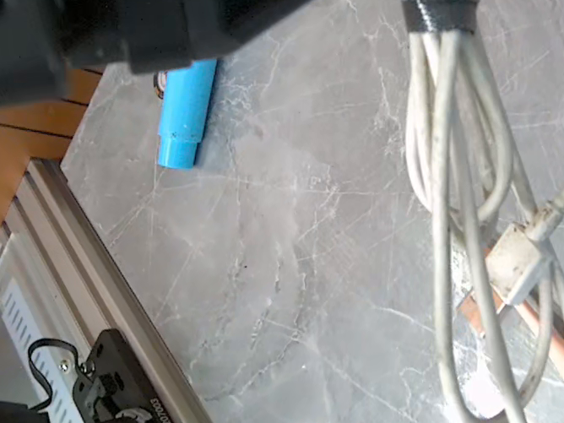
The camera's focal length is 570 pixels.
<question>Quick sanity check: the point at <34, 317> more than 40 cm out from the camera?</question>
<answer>yes</answer>
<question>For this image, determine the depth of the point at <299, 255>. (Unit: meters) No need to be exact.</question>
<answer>around 0.39 m</answer>
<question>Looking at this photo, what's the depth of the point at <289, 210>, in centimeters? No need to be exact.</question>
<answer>around 40 cm</answer>
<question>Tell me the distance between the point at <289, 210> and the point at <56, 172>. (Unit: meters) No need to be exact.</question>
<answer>around 0.33 m</answer>
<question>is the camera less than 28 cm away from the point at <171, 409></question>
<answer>no</answer>
